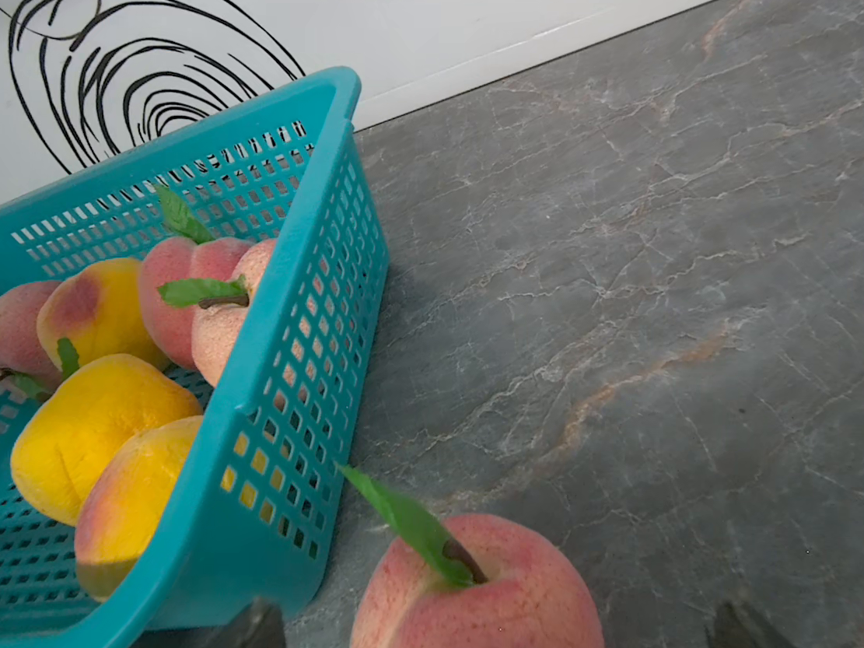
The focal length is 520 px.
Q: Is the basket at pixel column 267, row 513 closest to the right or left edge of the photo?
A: left
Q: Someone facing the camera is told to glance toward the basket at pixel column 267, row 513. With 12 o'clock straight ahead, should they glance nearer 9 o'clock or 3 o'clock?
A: 3 o'clock
